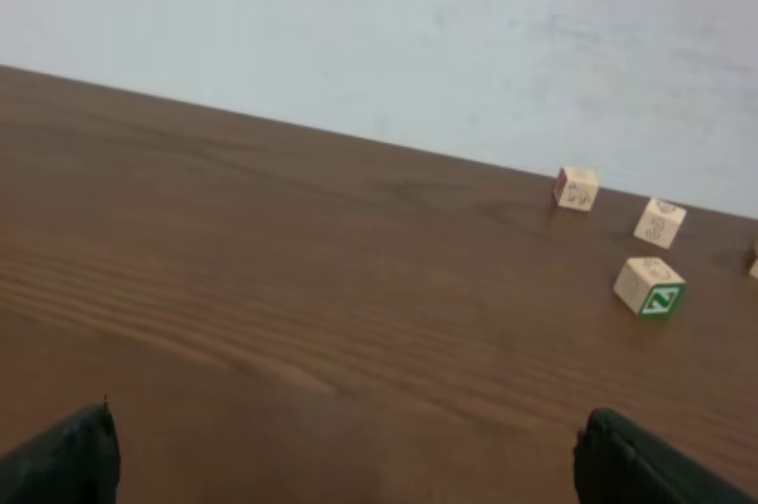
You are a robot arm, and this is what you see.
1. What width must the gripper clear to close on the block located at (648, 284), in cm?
Approximately 4.4 centimeters
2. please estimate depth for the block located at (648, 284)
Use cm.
Approximately 41.5 centimeters
